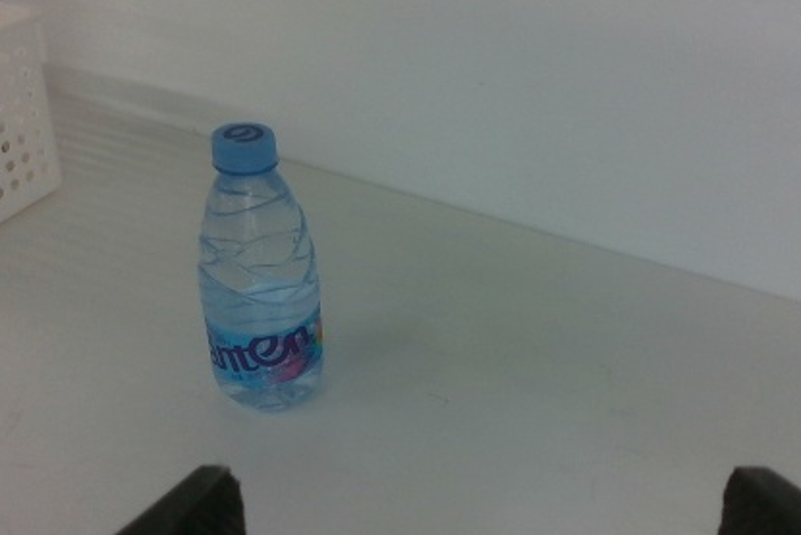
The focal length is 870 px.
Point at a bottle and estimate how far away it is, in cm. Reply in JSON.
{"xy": [257, 253], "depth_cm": 44.9}
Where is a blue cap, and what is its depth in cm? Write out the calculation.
Position in the image: (244, 143)
Opposite edges: (213, 149), (275, 149)
Apparent size = 275 − 213 = 62 px
Real size ≈ 3.0 cm
Depth = focal length × real size / apparent size = 870 × 3.0 / 62 = 42.1 cm
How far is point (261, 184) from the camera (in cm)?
43.8
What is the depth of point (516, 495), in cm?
46.0
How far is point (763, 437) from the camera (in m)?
0.50
